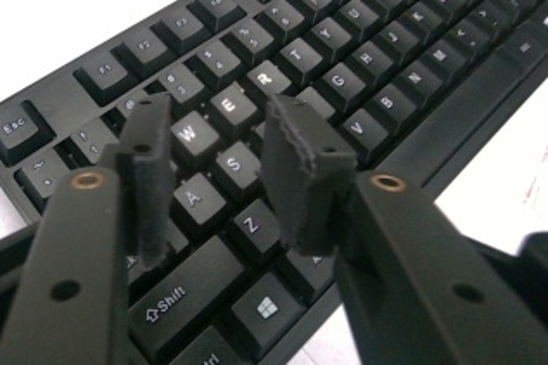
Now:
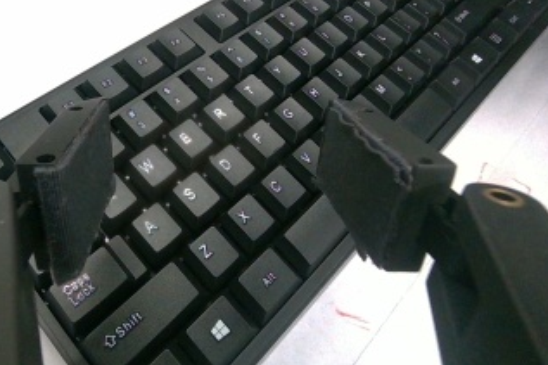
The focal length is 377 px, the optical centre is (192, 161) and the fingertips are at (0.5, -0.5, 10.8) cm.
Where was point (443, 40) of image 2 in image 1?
[511, 1]
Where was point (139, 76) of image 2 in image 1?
[177, 39]
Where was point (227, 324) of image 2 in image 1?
[274, 301]
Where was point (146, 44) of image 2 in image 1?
[184, 4]
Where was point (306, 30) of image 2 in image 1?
out of view
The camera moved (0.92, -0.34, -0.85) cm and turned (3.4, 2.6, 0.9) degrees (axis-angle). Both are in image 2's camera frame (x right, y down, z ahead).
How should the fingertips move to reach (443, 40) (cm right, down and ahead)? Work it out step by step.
Same point in image 1: (511, 1)
Lens distortion: small
Without the rotation = (511, 1) rotated by (-3.4, -2.6, -0.9) degrees = (474, 27)
Disparity in x = 474 − 443 = 31 px
Pixels from centre = 474 − 192 = 282 px
Depth = (focal length × move right − pixels from centre × move ahead) / disparity = (377 × 0.92 − 282 × (-0.85)) / 31 = (346.84 − (-239.7)) / 31 = 586.54 / 31 = 18.9 cm
Right of the camera ≈ 12.8 cm
Down from the camera ≈ -6.1 cm
Offset = (right, down, depth) − fingertips = (12.8, -6.1, 18.9) − (0.5, -0.5, 10.8) = (12.3, -5.6, 8.1) cm
Between the fingers? no
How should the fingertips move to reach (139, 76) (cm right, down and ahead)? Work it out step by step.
Same point in image 1: (177, 39)
Lens distortion: small
Without the rotation = (177, 39) rotated by (-3.4, -2.6, -0.9) degrees = (159, 63)
Disparity in x = 159 − 139 = 20 px
Pixels from centre = 159 − 192 = -33 px
Depth = (focal length × move right − pixels from centre × move ahead) / disparity = (377 × 0.92 − (-33) × (-0.85)) / 20 = (346.84 − 28.05) / 20 = 318.79 / 20 = 15.9 cm
Right of the camera = (x − centre x) × depth / focal length = (139 − 192) × 15.9 / 377 = -2.2 cm
Down from the camera = (y − centre y) × depth / focal length = (76 − 161) × 15.9 / 377 = -3.6 cm
Offset = (right, down, depth) − fingertips = (-2.2, -3.6, 15.9) − (0.5, -0.5, 10.8) = (-2.7, -3.1, 5.1) cm
Between the fingers? no
